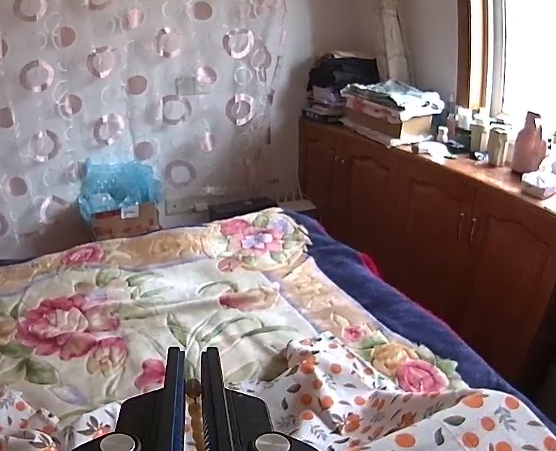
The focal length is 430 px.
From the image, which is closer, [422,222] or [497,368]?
[497,368]

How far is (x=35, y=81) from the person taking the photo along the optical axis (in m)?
1.55

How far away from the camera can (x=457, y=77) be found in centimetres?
178.9

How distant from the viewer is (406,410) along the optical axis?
58.9 centimetres

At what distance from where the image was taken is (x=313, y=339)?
37.01 inches

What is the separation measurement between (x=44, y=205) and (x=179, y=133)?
2.360 feet

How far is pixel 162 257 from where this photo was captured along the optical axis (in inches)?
49.15

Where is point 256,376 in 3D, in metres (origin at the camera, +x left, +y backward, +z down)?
(0.037, -0.823, 0.300)

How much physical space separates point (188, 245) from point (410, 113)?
1039 millimetres

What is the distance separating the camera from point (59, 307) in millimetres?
994

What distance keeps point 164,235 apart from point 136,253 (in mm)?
118

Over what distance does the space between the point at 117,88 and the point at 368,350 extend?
60.44 inches

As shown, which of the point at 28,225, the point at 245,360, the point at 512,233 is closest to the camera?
the point at 245,360

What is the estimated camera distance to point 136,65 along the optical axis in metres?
1.76

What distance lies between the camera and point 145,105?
1857 mm

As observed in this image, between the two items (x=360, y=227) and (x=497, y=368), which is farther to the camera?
(x=360, y=227)

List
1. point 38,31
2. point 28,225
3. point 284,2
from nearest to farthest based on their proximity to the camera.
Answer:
point 38,31 < point 28,225 < point 284,2

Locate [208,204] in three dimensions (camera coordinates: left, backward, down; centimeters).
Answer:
(34.4, -211.3, -10.5)

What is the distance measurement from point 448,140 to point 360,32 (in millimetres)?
843

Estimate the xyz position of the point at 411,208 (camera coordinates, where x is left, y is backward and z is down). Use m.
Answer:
(-0.540, -1.675, -0.071)

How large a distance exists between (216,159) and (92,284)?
1.10 meters

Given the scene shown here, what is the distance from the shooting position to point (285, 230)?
143.5cm

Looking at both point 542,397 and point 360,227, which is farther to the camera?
point 360,227
